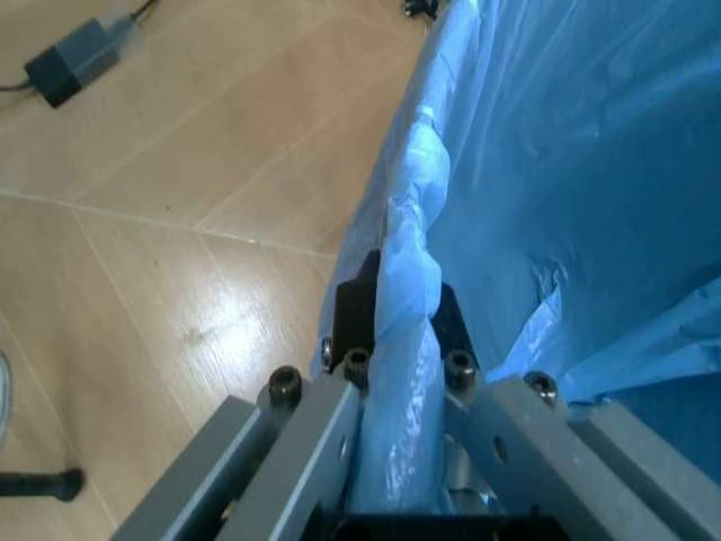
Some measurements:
Operator: Let me know whether the point at (319, 187) is farther from the camera than 0.4 m. (yes/no)
Robot: Yes
Operator: Of the point at (184, 284) and the point at (481, 295), which one is farther from the camera? Tell me briefly.
Robot: The point at (184, 284), by depth.
Operator: How far is the point at (112, 231) from where the picture was taken, in m? Tell me briefly.
Robot: Approximately 0.587 m.
Operator: Along the viewing direction, how far away is the point at (83, 249), in m? Tell me briefly.
Robot: About 0.574 m.
Operator: Looking at this photo, what's the depth of the point at (51, 301), in m? Tell me briefly.
Robot: The camera is 0.552 m from the point at (51, 301).
